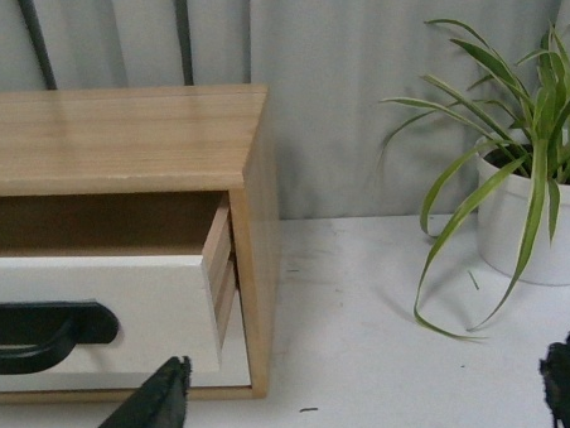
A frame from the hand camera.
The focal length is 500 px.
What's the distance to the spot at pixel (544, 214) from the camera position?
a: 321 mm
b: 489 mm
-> b
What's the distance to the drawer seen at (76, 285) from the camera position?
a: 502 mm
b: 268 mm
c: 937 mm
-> b
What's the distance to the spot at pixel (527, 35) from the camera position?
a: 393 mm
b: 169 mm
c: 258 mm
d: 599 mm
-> d
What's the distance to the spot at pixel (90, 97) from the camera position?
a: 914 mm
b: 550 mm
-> b
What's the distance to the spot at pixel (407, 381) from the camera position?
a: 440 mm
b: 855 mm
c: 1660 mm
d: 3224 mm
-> a
